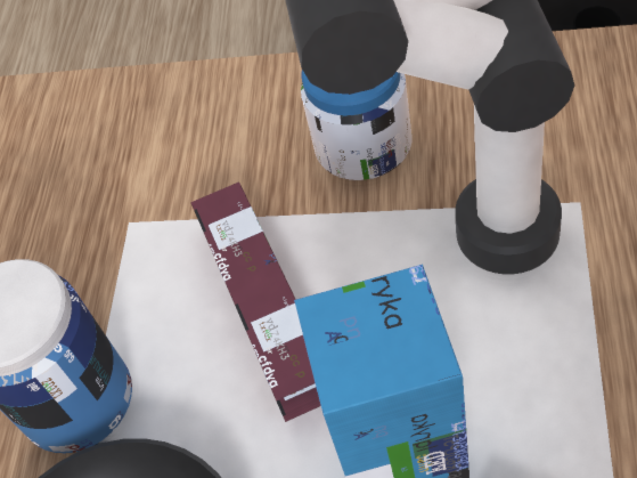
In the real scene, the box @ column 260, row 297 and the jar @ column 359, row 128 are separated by fifteen centimetres, point to point.
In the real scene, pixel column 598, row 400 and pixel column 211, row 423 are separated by twenty-eight centimetres, point to point.
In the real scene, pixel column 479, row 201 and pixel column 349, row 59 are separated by twenty-two centimetres, point to point.
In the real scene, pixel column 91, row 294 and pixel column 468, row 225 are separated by thirty-one centimetres, point to point.
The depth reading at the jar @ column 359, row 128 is seventy-five centimetres.
